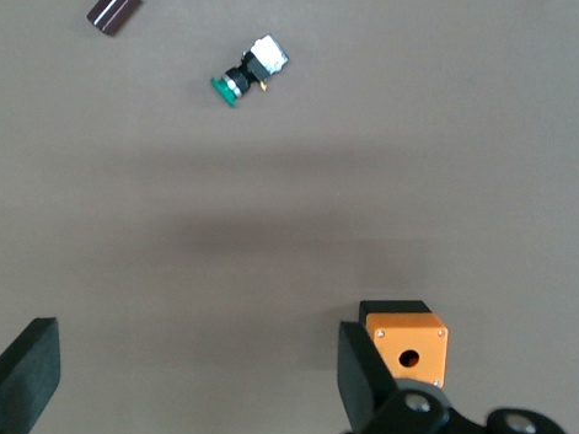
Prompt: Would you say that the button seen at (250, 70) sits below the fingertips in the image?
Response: nope

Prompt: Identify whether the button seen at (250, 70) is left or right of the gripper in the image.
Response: right

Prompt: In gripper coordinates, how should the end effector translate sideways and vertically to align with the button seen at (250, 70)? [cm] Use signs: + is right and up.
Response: (3.0, 11.0)

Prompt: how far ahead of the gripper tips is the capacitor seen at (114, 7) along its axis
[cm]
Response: 33.4

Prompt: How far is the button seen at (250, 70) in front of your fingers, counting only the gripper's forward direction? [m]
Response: 0.335

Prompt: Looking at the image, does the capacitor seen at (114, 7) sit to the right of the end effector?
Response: nope

